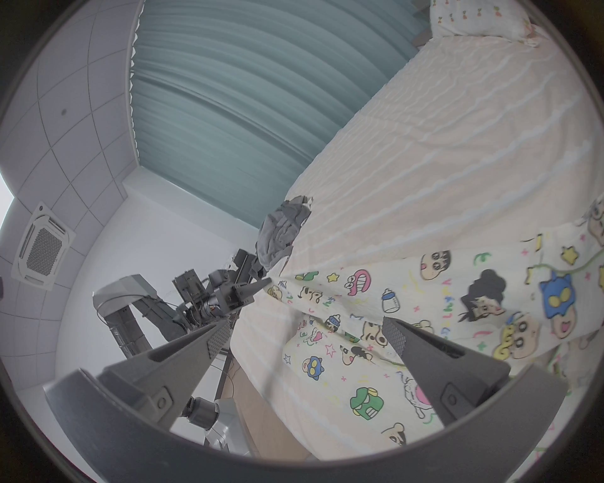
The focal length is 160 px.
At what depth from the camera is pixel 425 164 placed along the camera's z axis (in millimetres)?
245

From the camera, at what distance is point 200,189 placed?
220.7 cm

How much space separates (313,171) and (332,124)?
58.0 cm

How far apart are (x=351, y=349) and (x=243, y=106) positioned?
1778 mm

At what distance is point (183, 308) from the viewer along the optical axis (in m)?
0.280

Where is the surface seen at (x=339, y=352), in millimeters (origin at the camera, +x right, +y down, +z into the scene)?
(60, 173, 224)

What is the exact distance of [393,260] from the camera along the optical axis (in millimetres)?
235

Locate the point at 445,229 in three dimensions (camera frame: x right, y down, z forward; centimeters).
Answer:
(19.4, -1.7, 17.5)

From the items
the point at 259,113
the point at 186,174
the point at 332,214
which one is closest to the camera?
the point at 332,214

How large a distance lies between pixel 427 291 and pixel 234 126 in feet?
6.127

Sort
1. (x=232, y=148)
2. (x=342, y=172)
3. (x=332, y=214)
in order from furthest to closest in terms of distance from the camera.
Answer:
(x=232, y=148) > (x=342, y=172) > (x=332, y=214)

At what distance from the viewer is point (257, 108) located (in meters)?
1.170

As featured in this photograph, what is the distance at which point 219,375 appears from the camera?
1.931 meters

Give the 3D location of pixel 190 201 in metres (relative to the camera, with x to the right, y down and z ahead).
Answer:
(-1.823, -0.673, 2.316)

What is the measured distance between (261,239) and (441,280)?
0.672 m

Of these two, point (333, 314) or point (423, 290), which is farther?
point (333, 314)

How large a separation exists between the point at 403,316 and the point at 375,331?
42mm

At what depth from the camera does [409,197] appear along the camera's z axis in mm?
256

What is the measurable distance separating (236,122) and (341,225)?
5.219 feet

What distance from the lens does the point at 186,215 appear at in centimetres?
223.7

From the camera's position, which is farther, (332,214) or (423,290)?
(332,214)

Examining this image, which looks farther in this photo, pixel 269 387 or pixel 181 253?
pixel 181 253

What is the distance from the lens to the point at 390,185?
12.46 inches
